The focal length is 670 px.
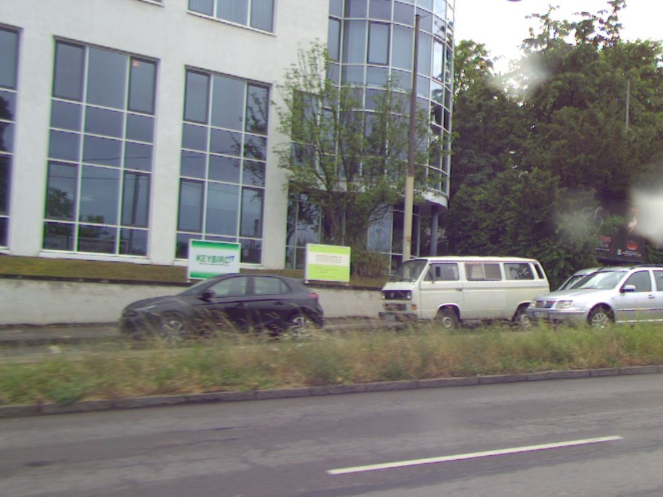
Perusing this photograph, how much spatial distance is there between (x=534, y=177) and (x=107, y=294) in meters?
16.5

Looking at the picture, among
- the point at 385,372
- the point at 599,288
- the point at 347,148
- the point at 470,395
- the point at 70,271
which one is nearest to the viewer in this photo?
the point at 470,395

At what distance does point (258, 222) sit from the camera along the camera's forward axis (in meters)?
23.5

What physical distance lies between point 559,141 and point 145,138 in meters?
14.5

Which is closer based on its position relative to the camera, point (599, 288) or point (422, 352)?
point (422, 352)

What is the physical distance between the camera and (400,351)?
9.78 m

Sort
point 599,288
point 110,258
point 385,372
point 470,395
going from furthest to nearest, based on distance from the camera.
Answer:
point 110,258 → point 599,288 → point 385,372 → point 470,395

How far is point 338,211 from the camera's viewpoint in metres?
22.7

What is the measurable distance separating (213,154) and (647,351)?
52.2 ft

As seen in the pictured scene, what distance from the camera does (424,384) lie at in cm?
942

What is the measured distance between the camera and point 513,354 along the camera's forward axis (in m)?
10.4

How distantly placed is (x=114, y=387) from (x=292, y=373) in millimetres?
2153

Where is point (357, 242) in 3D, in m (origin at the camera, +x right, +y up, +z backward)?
(0.93, 0.21, -22.39)

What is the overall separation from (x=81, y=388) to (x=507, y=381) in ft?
18.2

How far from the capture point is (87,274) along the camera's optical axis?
59.5 ft

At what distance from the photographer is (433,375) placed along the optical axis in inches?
373

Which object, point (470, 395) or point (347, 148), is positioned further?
point (347, 148)

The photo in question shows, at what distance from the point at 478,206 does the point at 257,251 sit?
33.4 ft

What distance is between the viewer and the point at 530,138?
30209mm

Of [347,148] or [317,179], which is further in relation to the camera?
[317,179]

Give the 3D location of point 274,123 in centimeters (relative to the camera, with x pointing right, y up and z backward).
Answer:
(-185, 409, -2375)

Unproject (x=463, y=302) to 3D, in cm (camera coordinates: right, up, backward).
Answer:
(330, -131, -1637)

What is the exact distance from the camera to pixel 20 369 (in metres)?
8.60
